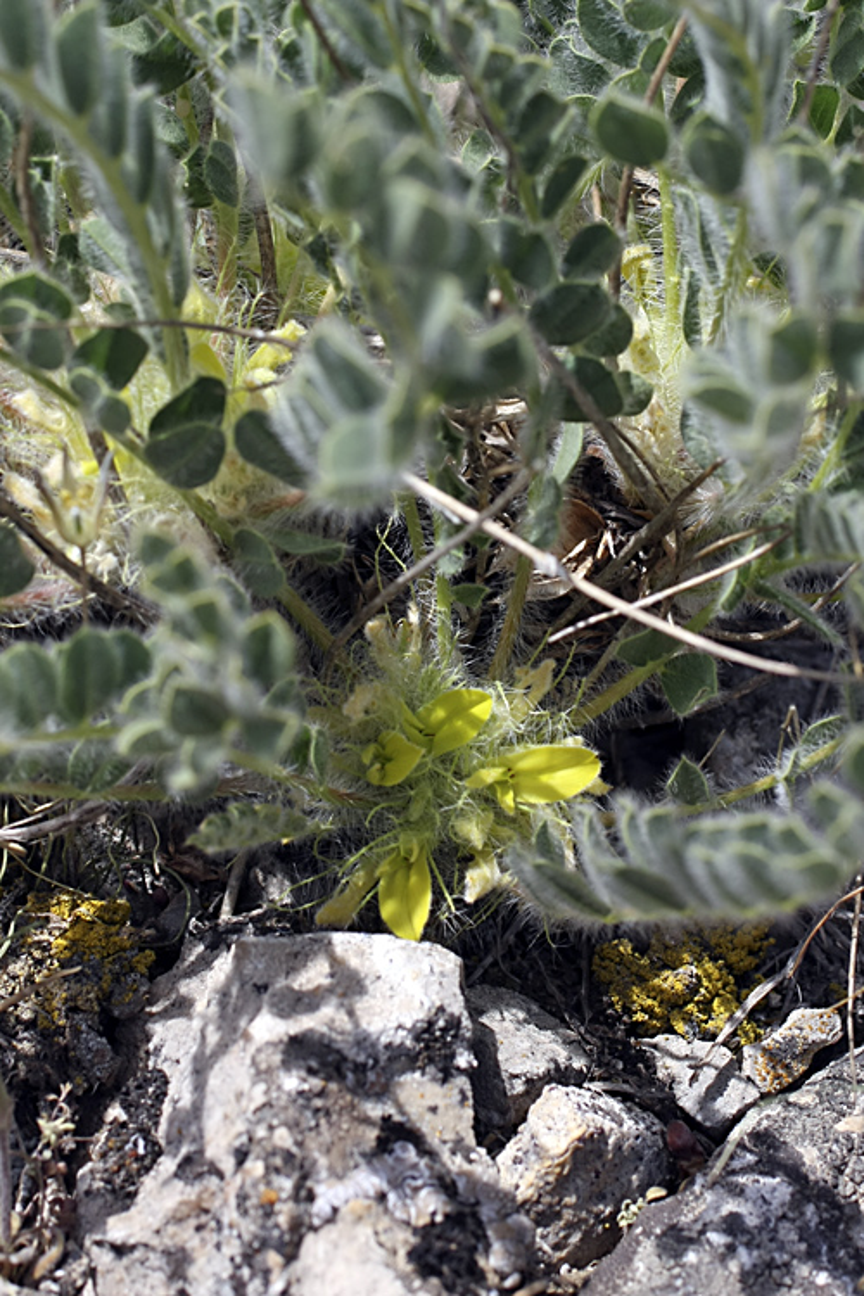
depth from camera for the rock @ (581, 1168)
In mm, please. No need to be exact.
319
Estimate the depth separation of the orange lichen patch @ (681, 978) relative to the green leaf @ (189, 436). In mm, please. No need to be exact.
71
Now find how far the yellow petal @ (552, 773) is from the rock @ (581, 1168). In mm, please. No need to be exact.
79
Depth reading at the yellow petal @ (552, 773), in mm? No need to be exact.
345
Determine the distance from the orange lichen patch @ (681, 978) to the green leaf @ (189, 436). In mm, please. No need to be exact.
162
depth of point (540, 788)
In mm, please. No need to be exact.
344
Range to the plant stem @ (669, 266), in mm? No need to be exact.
366
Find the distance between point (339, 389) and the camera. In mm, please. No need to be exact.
237
